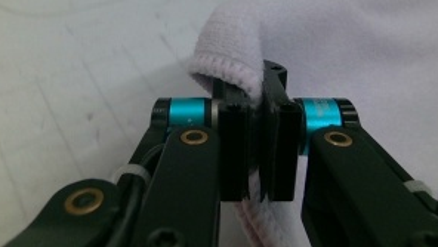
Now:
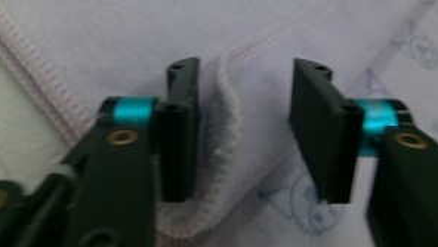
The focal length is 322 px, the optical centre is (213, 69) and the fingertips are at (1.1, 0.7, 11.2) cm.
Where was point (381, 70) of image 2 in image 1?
[350, 72]
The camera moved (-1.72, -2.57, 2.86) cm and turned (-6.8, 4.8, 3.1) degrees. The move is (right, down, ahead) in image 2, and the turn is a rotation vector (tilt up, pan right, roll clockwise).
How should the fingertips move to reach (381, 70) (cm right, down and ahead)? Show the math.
Match in image 1: (350, 72)
Lens distortion: small
Without the rotation = (350, 72) rotated by (6.8, -4.8, -3.1) degrees = (319, 28)
Shift in x = 319 - 381 = -62 px
Pixels from centre = 319 - 213 = 106 px
Depth = (focal length * move right - pixels from centre * move ahead) / shift = (322 * (-1.72) - 106 * 2.86) / (-62) = (-553.84 - 303.16) / (-62) = -857 / (-62) = 13.8 cm
Right of the camera = (x - centre x) * depth / focal length = (381 - 213) * 13.8 / 322 = 7.2 cm
Down from the camera = (y - centre y) * depth / focal length = (70 - 69) * 13.8 / 322 = 0.0 cm
Offset = (right, down, depth) - fingertips = (7.2, 0.0, 13.8) - (1.1, 0.7, 11.2) = (6.1, -0.7, 2.6) cm
Between the fingers? no
